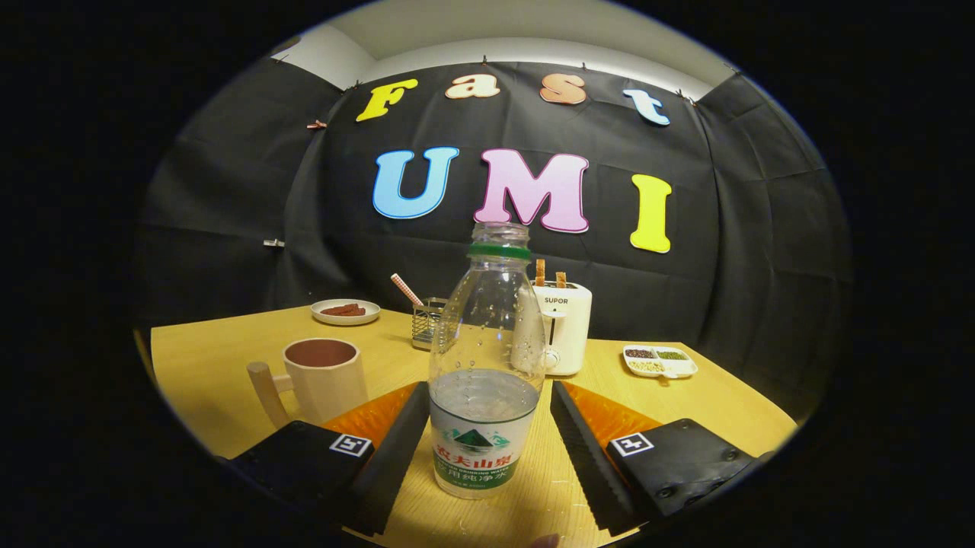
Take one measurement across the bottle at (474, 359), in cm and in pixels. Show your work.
Real size ≈ 5.9 cm
Edges: (431, 356), (545, 364)
Size in the image = sqrt((545 - 431)^2 + (364 - 356)^2) = 114 px
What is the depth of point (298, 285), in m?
0.879
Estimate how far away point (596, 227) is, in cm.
68.8
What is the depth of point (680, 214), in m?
0.635
